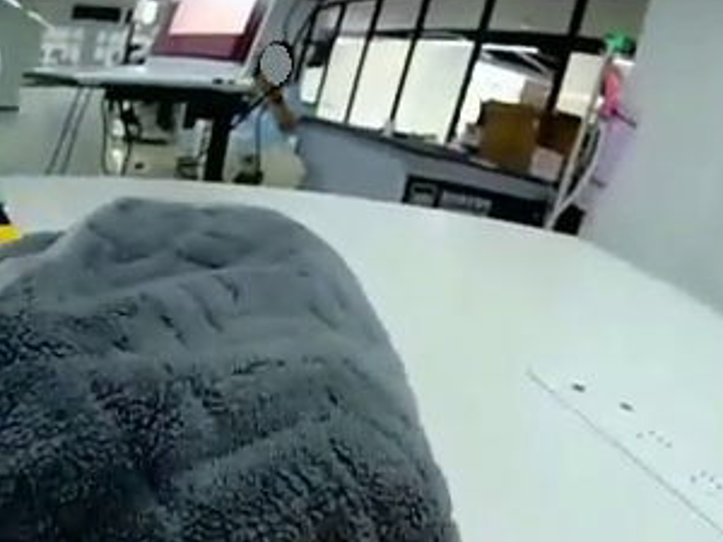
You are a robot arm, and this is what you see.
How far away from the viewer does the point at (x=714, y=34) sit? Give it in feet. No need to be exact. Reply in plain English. Roughly 6 feet from the viewpoint.
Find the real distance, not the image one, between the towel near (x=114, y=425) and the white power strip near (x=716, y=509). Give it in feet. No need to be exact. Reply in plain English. Roughly 1 foot.
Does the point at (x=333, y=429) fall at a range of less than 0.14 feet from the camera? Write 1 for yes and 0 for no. 0
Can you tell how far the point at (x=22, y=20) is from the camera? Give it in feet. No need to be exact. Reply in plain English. I'd estimate 14 feet.
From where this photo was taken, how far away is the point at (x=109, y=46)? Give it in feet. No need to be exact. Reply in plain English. I'd estimate 16 feet.
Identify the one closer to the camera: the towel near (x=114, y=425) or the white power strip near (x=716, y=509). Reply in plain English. Closer: the towel
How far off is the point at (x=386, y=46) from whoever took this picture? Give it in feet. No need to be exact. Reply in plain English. The camera is 17 feet from the point at (x=386, y=46).
